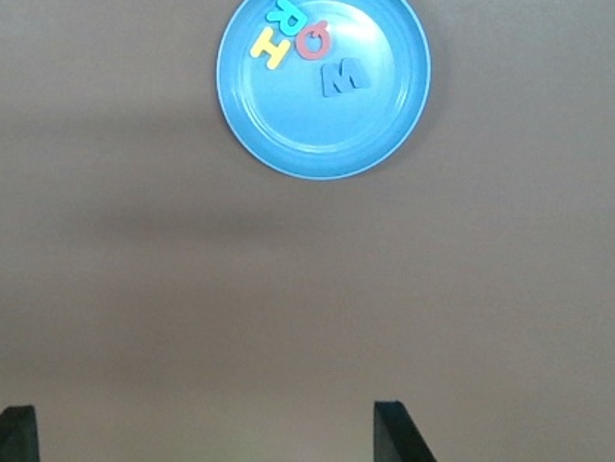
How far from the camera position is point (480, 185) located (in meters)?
0.577

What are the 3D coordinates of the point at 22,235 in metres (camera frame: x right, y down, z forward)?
(-0.328, 0.006, 0.628)

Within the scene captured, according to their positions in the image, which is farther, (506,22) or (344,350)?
(344,350)

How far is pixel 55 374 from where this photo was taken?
26.97 inches

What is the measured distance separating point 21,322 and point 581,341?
62.9cm

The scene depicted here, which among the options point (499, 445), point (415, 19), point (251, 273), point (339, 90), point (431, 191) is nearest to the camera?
point (415, 19)

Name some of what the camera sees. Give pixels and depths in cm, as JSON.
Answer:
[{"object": "blue plate", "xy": [375, 135], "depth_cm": 55.4}]

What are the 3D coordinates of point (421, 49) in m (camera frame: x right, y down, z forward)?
(0.102, -0.164, 0.521)

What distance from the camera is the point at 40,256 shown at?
634 mm

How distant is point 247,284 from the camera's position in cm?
62.9

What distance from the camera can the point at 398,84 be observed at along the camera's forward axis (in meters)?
0.541

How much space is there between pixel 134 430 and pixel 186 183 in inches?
12.97

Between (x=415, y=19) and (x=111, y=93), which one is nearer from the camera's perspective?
(x=415, y=19)

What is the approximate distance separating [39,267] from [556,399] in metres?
0.594

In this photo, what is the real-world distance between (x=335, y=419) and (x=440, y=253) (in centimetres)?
23.3

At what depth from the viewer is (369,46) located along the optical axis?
0.534 m

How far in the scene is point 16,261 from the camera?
0.639m

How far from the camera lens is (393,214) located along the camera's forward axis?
0.592 meters
